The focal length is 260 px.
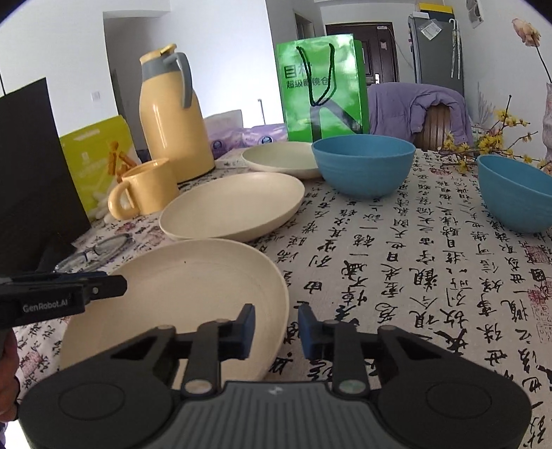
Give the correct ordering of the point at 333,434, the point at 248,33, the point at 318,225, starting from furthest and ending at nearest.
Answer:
1. the point at 248,33
2. the point at 318,225
3. the point at 333,434

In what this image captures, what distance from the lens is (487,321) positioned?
0.468 ft

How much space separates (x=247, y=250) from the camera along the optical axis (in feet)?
0.658

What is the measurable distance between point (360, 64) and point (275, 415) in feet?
1.864

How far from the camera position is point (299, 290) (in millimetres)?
214

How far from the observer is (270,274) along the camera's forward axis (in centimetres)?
17.9

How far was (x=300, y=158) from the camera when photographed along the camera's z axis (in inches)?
20.47

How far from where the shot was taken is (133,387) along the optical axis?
0.047m

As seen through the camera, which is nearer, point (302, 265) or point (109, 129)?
point (302, 265)

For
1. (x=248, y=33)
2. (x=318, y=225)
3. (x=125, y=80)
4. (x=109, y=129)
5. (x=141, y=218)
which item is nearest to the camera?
(x=318, y=225)

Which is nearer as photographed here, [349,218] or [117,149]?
[349,218]

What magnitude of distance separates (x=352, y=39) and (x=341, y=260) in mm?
435

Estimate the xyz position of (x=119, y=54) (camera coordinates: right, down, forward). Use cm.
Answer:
(-247.1, -279.8, 296.9)

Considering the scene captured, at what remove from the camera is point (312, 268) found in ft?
0.772

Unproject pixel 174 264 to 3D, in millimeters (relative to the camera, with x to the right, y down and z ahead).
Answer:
(-94, 36, 229)

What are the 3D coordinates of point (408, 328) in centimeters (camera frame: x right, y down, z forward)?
(9.5, 7.2, 15.9)

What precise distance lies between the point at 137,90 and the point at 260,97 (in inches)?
83.58

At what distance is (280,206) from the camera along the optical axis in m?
0.350

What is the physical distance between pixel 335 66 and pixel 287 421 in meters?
0.549

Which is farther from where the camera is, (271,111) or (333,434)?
(271,111)

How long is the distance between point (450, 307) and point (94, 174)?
62.3cm

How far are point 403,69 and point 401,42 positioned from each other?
1.694 feet

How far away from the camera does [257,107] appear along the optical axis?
2.710 meters
